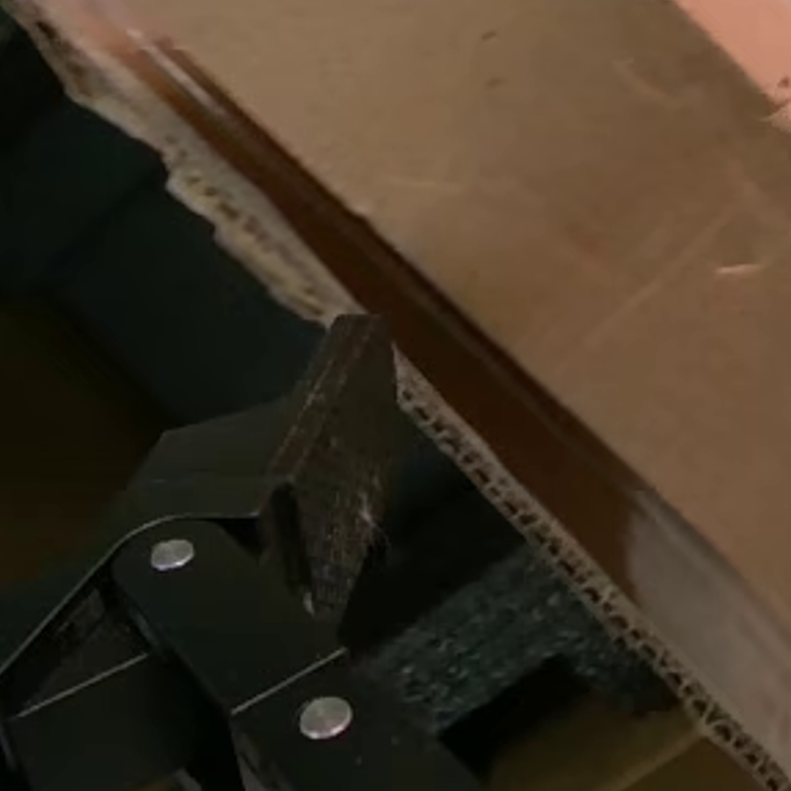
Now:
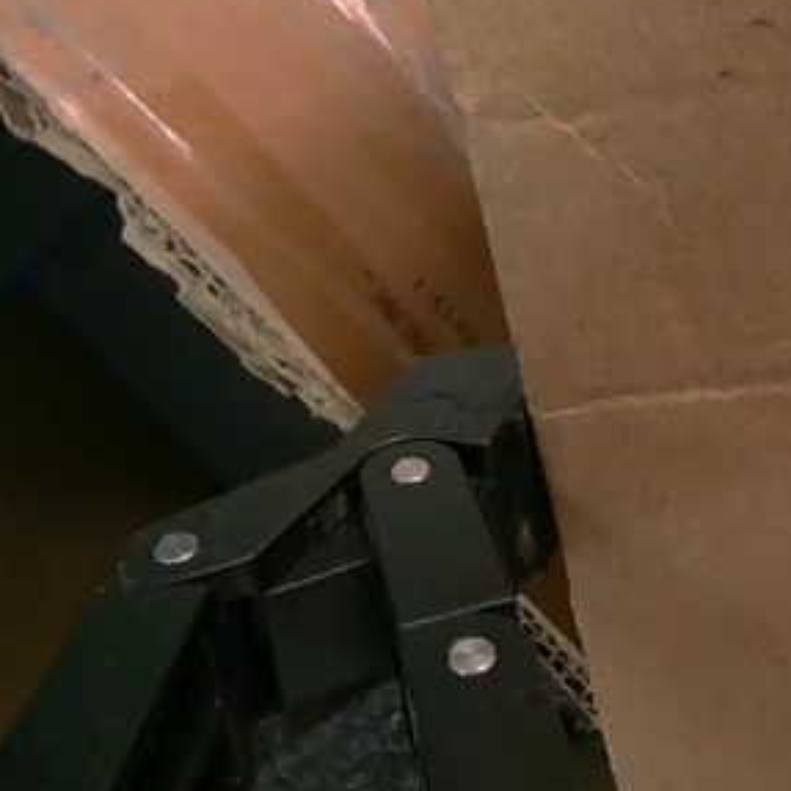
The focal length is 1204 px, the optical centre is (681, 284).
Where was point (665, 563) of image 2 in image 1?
[617, 418]
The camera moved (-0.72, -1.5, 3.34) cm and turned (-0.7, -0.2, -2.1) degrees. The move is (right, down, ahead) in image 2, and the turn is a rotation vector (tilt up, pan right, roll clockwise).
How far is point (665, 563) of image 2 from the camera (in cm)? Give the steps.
In image 1: (617, 418)
Lens distortion: small
With the camera's turn undone = (617, 418) rotated by (0.7, 0.2, 2.1) degrees = (617, 401)
Disparity in y = 401 − 563 = -162 px
Pixels from centre = 401 − 284 = 117 px
Depth = (focal length × move down − pixels from centre × move ahead) ÷ disparity = (1204 × (-1.5) − 117 × 3.34) ÷ (-162) = (-1806 − 390.78) ÷ (-162) = -2196.78 ÷ (-162) = 13.6 cm
